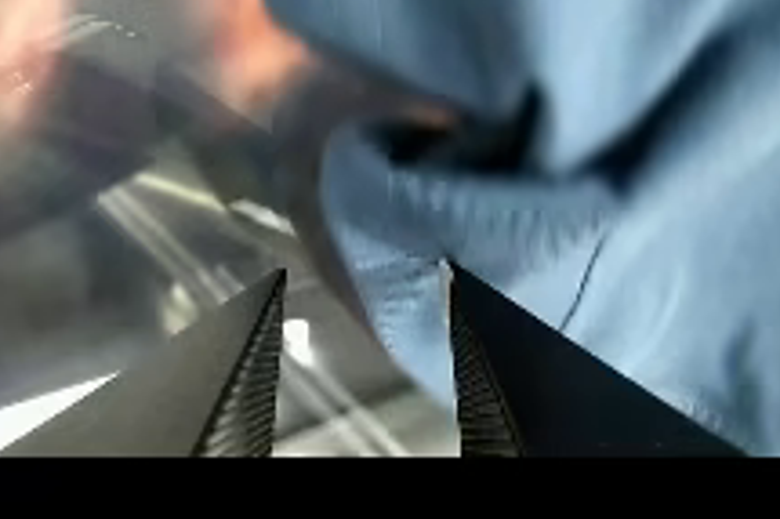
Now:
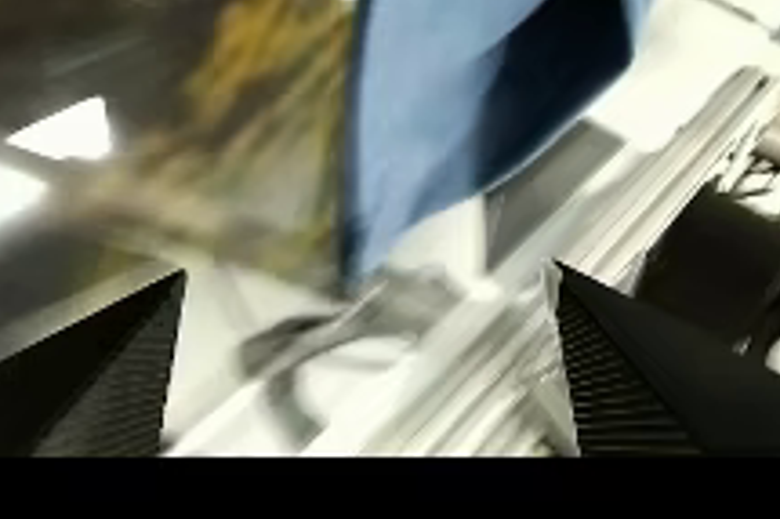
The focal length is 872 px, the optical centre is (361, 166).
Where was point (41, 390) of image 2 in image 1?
on the gripper
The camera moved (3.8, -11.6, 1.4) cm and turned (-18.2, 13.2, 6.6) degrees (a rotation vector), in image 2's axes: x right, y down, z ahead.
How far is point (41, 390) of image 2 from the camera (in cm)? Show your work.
In image 1: it moves with the camera, so can't triangulate
Depth by eye ≈ 8.4 cm
